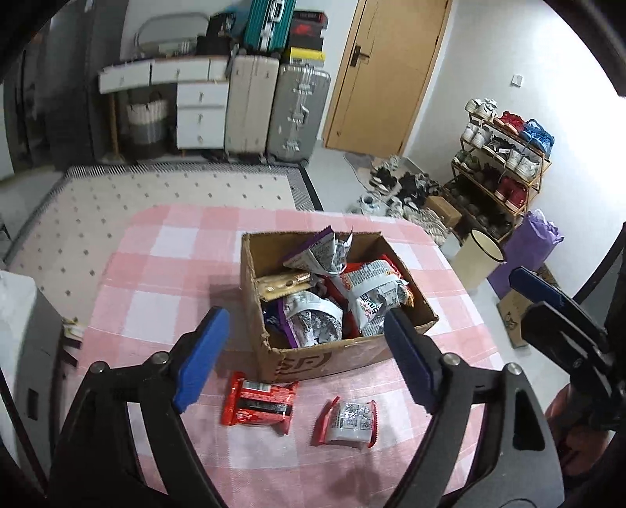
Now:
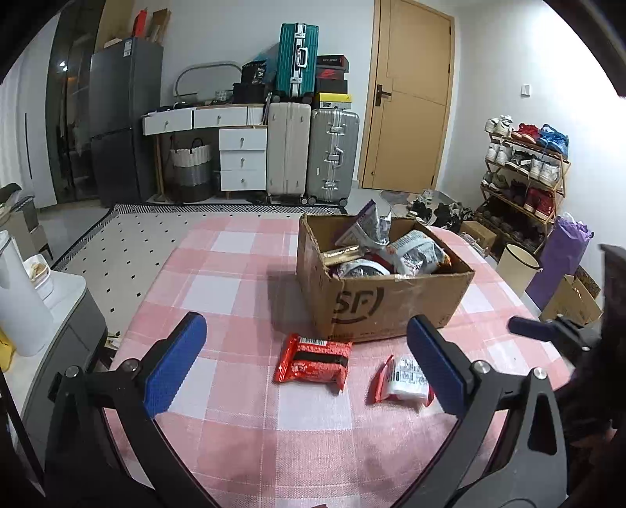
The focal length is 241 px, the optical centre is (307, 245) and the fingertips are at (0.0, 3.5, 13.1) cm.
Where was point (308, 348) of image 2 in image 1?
[252, 395]
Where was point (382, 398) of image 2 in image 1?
[326, 441]
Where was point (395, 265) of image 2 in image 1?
[350, 303]
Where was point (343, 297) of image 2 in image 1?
[285, 362]
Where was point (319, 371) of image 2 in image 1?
[263, 420]
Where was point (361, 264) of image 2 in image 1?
[310, 306]
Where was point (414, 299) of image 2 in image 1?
[366, 351]
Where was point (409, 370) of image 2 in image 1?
[354, 416]
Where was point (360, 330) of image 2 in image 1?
[306, 374]
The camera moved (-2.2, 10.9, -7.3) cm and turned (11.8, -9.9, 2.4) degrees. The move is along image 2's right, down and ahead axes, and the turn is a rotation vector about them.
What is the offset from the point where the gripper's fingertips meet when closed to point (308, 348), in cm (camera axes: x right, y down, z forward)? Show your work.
In image 1: (252, 395)
Lens distortion: too large to triangulate
Depth by eye ≈ 29.4 cm
Right of the camera ≈ 0.2 cm
Down from the camera ≈ 13.5 cm
From the fingertips = (right, down, depth) − fingertips = (0.2, 13.5, 29.4) − (0.0, 3.5, 13.1) = (0.2, 10.0, 16.3) cm
Between the fingers? no
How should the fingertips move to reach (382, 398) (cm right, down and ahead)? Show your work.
In image 1: (326, 441)
Lens distortion: too large to triangulate
Depth by eye ≈ 24.8 cm
Right of the camera ≈ 9.5 cm
Down from the camera ≈ 19.4 cm
From the fingertips = (right, down, depth) − fingertips = (9.5, 19.4, 24.8) − (0.0, 3.5, 13.1) = (9.5, 15.9, 11.7) cm
Between the fingers? no
